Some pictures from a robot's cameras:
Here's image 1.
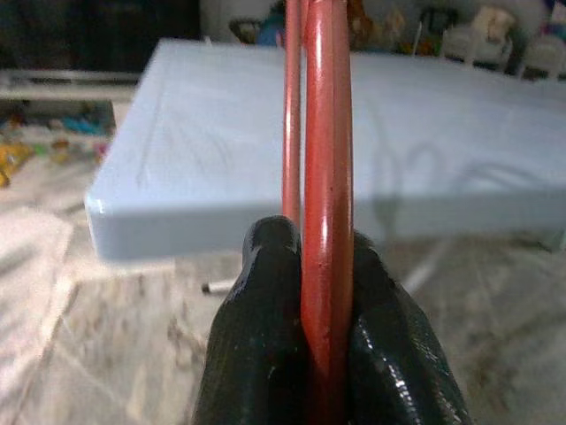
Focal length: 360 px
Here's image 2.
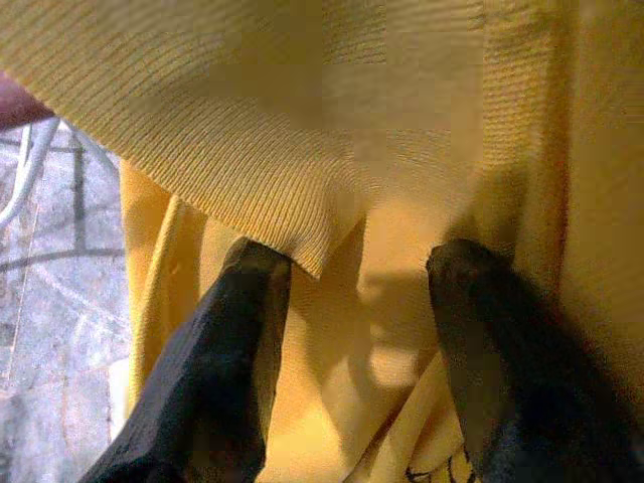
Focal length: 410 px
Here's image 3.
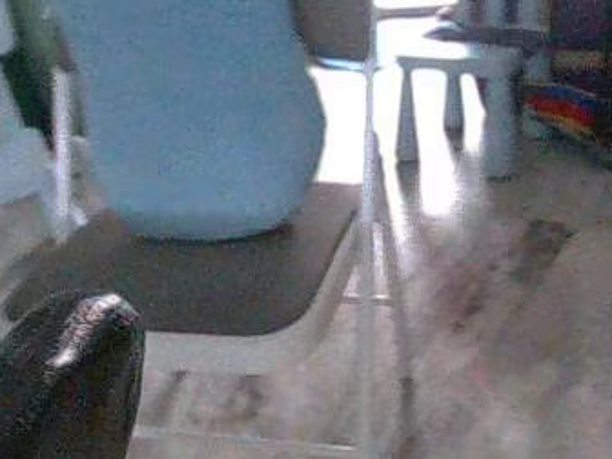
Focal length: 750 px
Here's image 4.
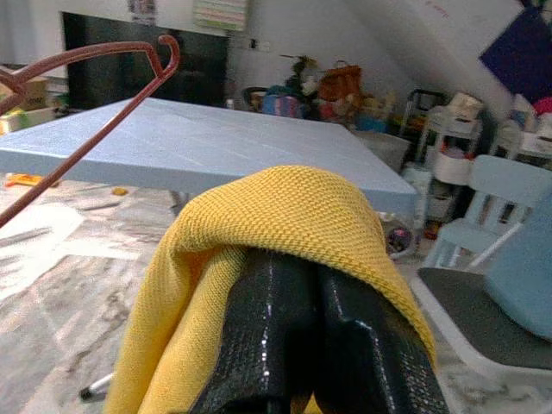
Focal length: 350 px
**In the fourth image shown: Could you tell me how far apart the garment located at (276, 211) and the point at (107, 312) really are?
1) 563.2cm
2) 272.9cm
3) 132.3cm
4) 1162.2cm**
3

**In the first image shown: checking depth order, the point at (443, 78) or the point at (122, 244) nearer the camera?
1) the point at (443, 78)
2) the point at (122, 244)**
2

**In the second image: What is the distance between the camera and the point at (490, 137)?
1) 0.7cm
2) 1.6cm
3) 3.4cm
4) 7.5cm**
4

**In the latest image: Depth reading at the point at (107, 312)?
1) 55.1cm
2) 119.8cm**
2

